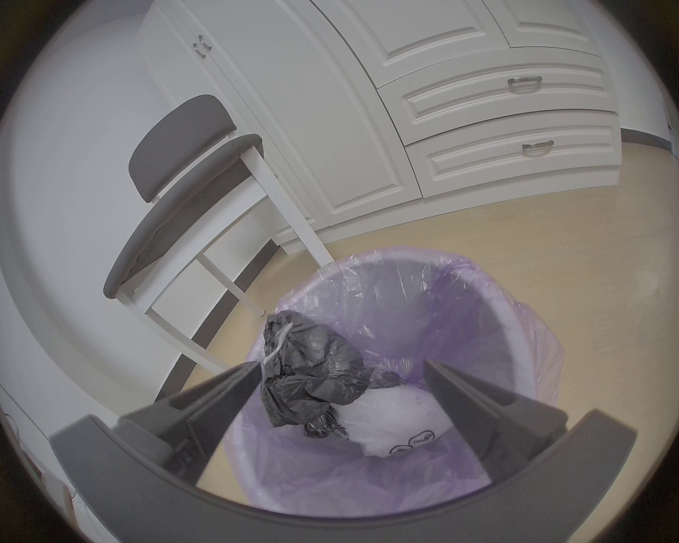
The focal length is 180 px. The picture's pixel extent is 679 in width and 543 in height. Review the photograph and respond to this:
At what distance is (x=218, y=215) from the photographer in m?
0.233

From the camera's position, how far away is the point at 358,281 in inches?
7.30

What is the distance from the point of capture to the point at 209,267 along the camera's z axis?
1.871 ft

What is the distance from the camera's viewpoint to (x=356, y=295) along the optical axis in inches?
7.35

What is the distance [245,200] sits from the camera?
0.240m

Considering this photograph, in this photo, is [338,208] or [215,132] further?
[338,208]

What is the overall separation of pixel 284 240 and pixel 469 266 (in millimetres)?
956

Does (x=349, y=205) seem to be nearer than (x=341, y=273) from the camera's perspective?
No

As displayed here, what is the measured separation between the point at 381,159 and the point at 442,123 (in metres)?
0.214

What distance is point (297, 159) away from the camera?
23.89 inches

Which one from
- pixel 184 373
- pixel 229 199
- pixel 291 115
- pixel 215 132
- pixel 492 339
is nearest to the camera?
pixel 492 339

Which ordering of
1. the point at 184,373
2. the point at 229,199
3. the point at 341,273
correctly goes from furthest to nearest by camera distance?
1. the point at 184,373
2. the point at 229,199
3. the point at 341,273

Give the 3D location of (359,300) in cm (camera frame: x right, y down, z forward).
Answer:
(2.0, 2.9, 18.6)

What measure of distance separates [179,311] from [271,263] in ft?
1.962

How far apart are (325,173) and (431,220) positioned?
416 millimetres

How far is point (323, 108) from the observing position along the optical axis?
44.5 cm

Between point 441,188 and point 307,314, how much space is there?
573mm

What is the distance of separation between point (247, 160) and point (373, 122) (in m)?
0.425

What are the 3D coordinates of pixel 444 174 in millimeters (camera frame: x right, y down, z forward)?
(325, -301, 478)

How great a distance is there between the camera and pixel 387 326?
0.575ft

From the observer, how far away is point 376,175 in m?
0.563

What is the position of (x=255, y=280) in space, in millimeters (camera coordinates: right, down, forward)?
(-513, 50, 1071)

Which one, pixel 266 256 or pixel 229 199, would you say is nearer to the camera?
pixel 229 199
